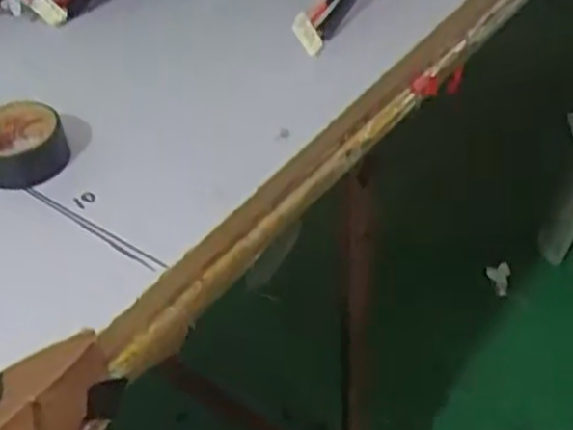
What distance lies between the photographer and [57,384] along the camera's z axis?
267 mm

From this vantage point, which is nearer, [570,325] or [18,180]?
[18,180]

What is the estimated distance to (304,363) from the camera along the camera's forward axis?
1082mm

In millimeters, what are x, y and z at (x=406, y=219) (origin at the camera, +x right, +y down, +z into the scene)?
(206, 8, 1315)

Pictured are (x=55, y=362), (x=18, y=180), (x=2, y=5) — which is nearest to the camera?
(x=55, y=362)

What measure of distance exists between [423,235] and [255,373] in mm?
432

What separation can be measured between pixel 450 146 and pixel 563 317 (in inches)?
15.81

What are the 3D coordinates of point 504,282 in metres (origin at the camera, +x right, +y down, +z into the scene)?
(0.379, 0.116, 1.324)

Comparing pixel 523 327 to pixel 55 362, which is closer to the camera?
pixel 55 362

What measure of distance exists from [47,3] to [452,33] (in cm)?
22.4

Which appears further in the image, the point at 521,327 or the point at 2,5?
the point at 521,327

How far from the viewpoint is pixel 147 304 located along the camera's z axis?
29.4 cm

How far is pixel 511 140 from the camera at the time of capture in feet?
4.48

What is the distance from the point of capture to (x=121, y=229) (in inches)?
23.33

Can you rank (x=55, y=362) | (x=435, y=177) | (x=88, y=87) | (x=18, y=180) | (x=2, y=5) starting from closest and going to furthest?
(x=55, y=362), (x=18, y=180), (x=2, y=5), (x=88, y=87), (x=435, y=177)

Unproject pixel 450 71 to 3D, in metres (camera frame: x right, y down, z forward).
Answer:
(0.091, -0.079, 0.428)

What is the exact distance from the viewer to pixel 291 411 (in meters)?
1.10

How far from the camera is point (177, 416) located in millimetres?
1078

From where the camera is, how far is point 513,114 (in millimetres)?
1272

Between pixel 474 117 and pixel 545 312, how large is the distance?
1.313 ft

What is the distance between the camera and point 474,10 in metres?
0.42

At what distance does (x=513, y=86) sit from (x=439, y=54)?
81.9 cm
